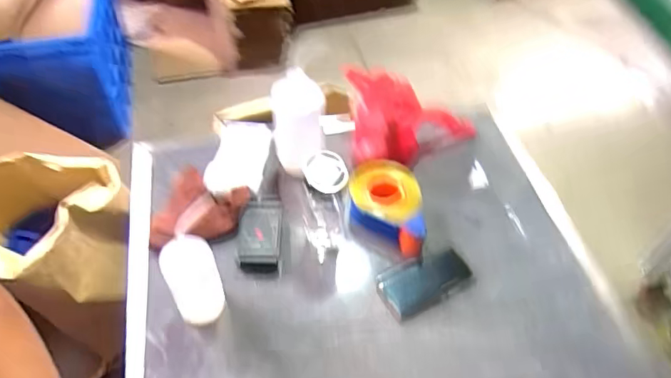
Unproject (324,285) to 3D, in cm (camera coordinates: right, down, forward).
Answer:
(-1.8, 16.1, 83.4)

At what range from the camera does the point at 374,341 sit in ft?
2.55

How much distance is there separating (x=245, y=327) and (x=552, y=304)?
0.49 m

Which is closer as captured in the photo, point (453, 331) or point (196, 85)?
point (453, 331)

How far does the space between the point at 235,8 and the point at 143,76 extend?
15.90 inches

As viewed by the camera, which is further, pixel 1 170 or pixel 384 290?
pixel 1 170

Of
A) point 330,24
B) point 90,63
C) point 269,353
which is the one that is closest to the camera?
point 269,353

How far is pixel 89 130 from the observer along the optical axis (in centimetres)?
152.0

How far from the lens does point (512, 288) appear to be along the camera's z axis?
2.688 feet

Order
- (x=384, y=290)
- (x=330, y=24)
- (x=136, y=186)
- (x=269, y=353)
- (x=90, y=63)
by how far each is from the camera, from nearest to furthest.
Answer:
(x=269, y=353), (x=384, y=290), (x=136, y=186), (x=90, y=63), (x=330, y=24)

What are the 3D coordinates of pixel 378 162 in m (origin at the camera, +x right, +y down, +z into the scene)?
(0.083, -0.051, 0.939)

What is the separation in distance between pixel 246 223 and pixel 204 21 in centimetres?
130.5

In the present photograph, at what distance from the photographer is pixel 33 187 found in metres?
1.07

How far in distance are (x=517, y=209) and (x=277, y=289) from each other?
18.02 inches

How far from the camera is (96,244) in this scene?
0.94m

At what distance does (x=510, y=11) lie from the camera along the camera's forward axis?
2207 mm

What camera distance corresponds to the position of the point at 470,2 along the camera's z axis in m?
2.23

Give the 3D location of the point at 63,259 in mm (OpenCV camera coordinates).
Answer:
(-462, 121, 864)

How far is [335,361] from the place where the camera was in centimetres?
75.2

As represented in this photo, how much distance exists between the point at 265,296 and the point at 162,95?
116.6 cm

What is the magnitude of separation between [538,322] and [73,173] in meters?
0.93

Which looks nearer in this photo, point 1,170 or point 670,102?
point 1,170

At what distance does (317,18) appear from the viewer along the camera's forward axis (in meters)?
2.00
